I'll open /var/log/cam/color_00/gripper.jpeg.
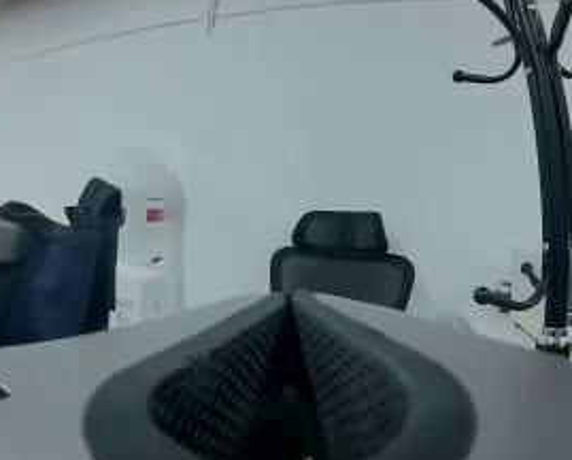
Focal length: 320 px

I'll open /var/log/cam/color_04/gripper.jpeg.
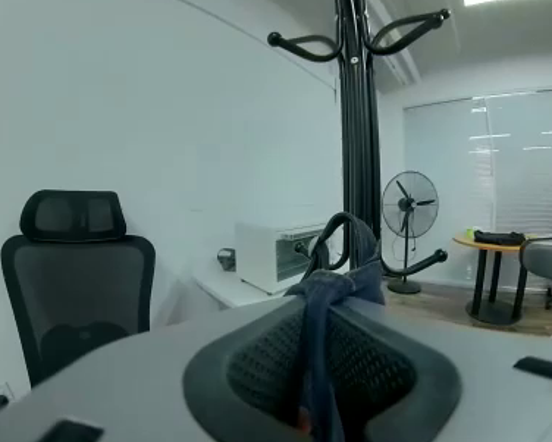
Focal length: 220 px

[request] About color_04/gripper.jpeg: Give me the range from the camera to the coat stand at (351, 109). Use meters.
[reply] 0.27 m
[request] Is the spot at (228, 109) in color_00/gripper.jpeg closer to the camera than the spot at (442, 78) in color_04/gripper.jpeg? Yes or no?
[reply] Yes
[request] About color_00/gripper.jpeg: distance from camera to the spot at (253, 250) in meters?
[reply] 1.48 m
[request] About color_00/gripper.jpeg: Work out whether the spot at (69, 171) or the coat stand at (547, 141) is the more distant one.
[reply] The spot at (69, 171)
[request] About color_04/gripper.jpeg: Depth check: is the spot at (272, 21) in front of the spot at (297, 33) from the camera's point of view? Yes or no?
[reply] Yes
